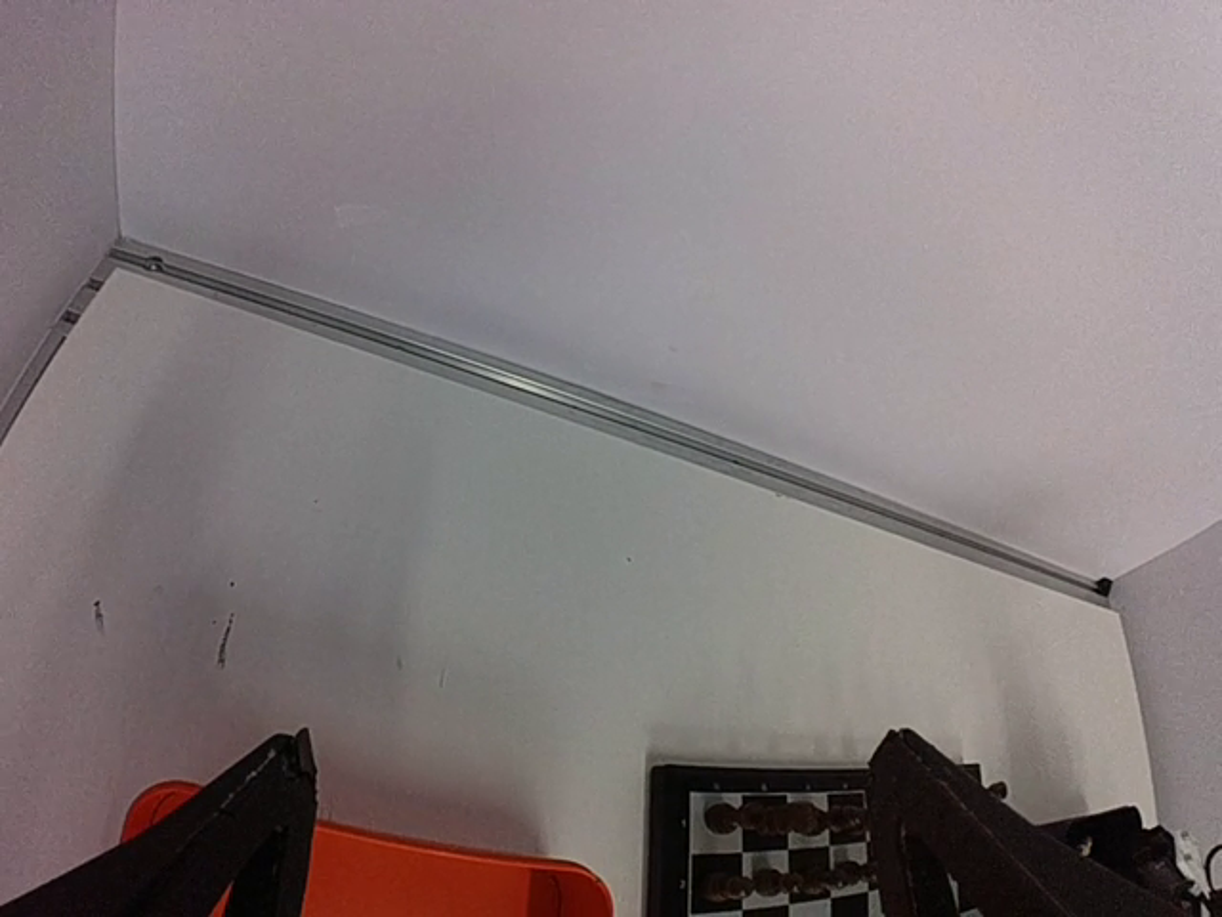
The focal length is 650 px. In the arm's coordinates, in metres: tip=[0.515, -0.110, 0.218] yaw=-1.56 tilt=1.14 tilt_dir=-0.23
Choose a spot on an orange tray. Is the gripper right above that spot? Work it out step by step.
Orange tray: at (371, 874)
Going straight down, the gripper lands at: (374, 823)
Error right in the picture ≈ 0.001 m
Error up in the picture ≈ -0.023 m
Picture right, in the arm's axes = (cos(yaw), sin(yaw)) = (cos(-1.56), sin(-1.56)) = (0.011, -1.000)
Picture up, in the arm's axes = (-sin(yaw), cos(yaw)) = (1.000, 0.011)
Move = error right · picture right + error up · picture up = 0.001 · (0.011, -1.000) + (-0.023) · (1.000, 0.011) = (-0.023, -0.001) m
New position = tip + move = (0.515, -0.110) + (-0.023, -0.001) = (0.492, -0.111) m
Length of the move = √((-0.023)² + (-0.001)²) = 0.023 m
Lined up (within 0.02 m)? 0.023 ≥ 0.02, so no
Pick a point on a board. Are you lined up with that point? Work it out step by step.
Board: at (690, 854)
Going straight down, the gripper lands at: (374, 823)
Error right in the picture ≈ 0.151 m
Error up in the picture ≈ -0.009 m
Picture right, in the arm's axes = (cos(yaw), sin(yaw)) = (cos(-1.56), sin(-1.56)) = (0.011, -1.000)
Picture up, in the arm's axes = (-sin(yaw), cos(yaw)) = (1.000, 0.011)
Move = error right · picture right + error up · picture up = 0.151 · (0.011, -1.000) + (-0.009) · (1.000, 0.011) = (-0.007, -0.151) m
New position = tip + move = (0.515, -0.110) + (-0.007, -0.151) = (0.508, -0.261) m
Length of the move = √((-0.007)² + (-0.151)²) = 0.151 m
Lined up (within 0.02 m)? 0.151 ≥ 0.02, so no
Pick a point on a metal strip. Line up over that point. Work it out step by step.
Metal strip: at (291, 306)
Going straight down, the gripper lands at: (374, 823)
Error right in the picture ≈ -0.104 m
Error up in the picture ≈ 0.284 m
Picture right, in the arm's axes = (cos(yaw), sin(yaw)) = (cos(-1.56), sin(-1.56)) = (0.011, -1.000)
Picture up, in the arm's axes = (-sin(yaw), cos(yaw)) = (1.000, 0.011)
Move = error right · picture right + error up · picture up = -0.104 · (0.011, -1.000) + 0.284 · (1.000, 0.011) = (0.283, 0.107) m
New position = tip + move = (0.515, -0.110) + (0.283, 0.107) = (0.798, -0.003) m
Length of the move = √(0.283² + 0.107²) = 0.303 m
Lined up already (within 0.02 m)? 0.303 ≥ 0.02, so no
